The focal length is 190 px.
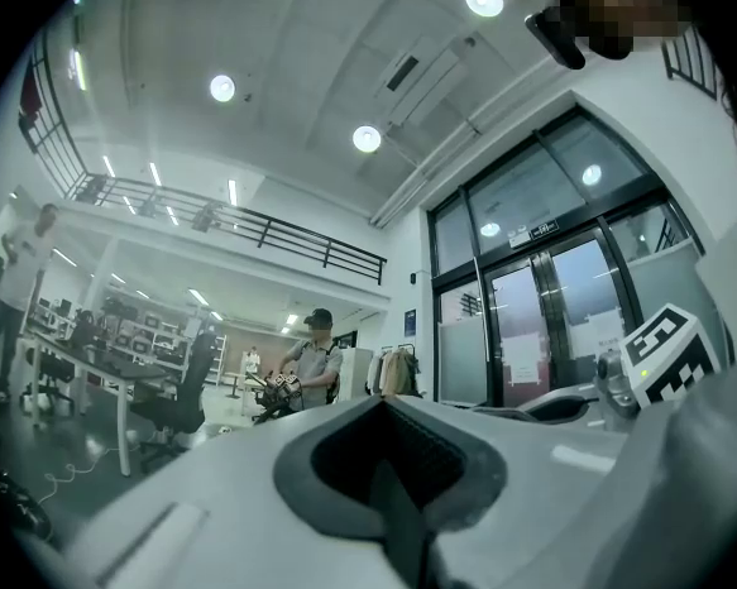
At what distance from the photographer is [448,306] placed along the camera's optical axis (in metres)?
2.87

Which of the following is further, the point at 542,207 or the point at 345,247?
the point at 345,247

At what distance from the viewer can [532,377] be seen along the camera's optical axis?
4.836ft

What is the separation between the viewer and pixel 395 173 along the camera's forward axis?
158.86 inches

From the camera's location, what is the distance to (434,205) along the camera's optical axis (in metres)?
3.60

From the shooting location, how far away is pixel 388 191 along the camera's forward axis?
15.053 ft

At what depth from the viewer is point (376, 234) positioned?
14.875 ft

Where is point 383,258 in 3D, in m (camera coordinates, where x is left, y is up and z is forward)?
(-0.339, 0.818, 4.248)

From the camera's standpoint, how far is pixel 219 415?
106.60 inches

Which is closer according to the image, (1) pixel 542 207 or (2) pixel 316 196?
(1) pixel 542 207

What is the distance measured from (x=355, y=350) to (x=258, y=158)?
467.1 centimetres

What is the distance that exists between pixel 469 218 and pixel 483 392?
2594mm

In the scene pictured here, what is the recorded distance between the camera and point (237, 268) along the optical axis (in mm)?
2655

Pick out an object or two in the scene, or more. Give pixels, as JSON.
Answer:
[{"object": "thin dark strip", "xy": [397, 513]}]

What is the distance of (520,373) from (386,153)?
459.5 cm

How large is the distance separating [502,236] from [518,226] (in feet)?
0.88

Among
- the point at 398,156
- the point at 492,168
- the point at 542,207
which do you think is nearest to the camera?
the point at 542,207

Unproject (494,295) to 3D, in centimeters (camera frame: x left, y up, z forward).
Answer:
(-160.9, 0.1, 214.1)
